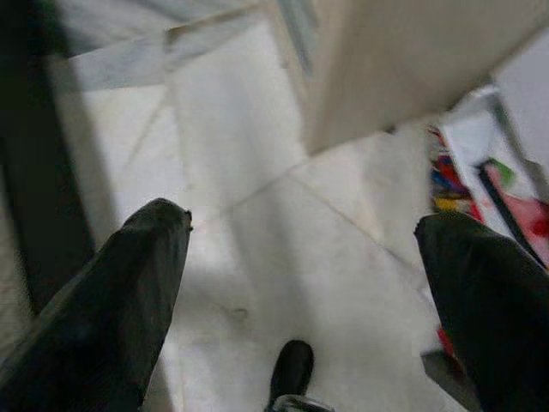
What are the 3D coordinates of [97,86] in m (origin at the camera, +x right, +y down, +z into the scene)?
(-0.362, -0.236, 0.715)

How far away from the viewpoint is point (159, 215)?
0.09m

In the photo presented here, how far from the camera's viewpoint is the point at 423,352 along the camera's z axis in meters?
0.65

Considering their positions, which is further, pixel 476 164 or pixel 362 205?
pixel 362 205

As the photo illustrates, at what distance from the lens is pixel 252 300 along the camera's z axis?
0.65m

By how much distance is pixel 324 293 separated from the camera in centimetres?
65.9

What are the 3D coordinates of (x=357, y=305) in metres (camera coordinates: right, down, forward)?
(0.153, 0.193, 0.657)

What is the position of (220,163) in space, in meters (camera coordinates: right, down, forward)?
(-0.107, -0.075, 0.684)

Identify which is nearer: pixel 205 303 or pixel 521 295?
pixel 521 295

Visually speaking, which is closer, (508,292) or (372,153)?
(508,292)

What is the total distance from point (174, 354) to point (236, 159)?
14.82 inches

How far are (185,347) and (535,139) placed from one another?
63.0 centimetres

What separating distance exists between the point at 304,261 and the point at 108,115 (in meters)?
0.48

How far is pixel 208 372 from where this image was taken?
25.00 inches

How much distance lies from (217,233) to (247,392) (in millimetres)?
292

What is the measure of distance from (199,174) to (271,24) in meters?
0.33

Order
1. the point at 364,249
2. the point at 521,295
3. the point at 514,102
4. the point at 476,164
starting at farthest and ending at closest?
the point at 364,249, the point at 476,164, the point at 514,102, the point at 521,295

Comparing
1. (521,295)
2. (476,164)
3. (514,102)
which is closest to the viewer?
(521,295)

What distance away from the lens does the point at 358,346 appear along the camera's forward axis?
2.132 ft

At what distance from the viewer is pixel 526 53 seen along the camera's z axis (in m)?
0.42

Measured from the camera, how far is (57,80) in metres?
0.74

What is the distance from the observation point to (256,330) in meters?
0.65

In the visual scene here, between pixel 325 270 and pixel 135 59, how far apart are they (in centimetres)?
56.7
